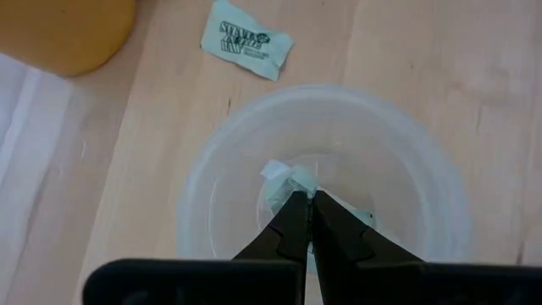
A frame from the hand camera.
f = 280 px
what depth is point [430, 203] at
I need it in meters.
0.104
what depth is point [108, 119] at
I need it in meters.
0.187
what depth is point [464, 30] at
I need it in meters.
0.160
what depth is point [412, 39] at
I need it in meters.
0.164
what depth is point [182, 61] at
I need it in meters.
0.186
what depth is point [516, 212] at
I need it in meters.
0.141
